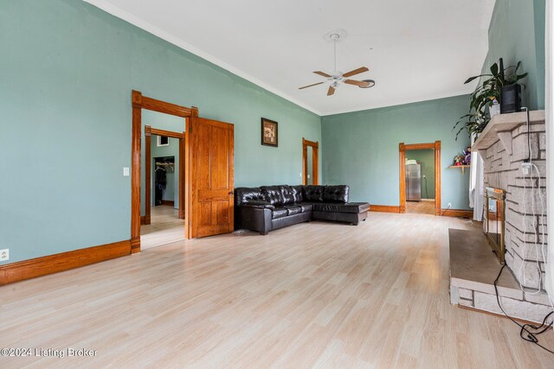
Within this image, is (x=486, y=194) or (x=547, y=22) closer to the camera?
(x=547, y=22)

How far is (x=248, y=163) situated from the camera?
5930 mm

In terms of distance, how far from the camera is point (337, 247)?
389 cm

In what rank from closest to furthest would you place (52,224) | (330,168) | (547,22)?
(547,22)
(52,224)
(330,168)

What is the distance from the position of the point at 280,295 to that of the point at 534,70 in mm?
2716

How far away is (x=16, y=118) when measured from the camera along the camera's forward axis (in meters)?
2.66

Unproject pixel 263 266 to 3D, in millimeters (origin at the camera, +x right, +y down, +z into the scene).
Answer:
(-161, 989, 3053)

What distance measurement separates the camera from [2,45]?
259 cm

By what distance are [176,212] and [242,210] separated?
382cm

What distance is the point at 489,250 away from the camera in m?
2.72

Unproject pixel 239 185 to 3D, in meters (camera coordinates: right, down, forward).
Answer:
(-0.84, 0.02, 5.66)

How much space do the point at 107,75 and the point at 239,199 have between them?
9.69ft

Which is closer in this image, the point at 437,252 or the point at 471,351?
the point at 471,351

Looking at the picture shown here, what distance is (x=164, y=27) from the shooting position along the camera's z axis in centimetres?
388

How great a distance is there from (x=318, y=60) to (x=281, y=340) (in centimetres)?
488

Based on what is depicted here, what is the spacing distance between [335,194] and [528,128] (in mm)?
4690

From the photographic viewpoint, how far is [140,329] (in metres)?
1.76

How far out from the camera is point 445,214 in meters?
7.15

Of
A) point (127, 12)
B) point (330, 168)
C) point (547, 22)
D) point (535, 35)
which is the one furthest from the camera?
point (330, 168)

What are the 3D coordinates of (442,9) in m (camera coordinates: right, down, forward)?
(2.27, -2.41, 3.48)

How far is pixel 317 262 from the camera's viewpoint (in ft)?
10.5

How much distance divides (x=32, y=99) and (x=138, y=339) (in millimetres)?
2854

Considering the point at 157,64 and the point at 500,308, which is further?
the point at 157,64
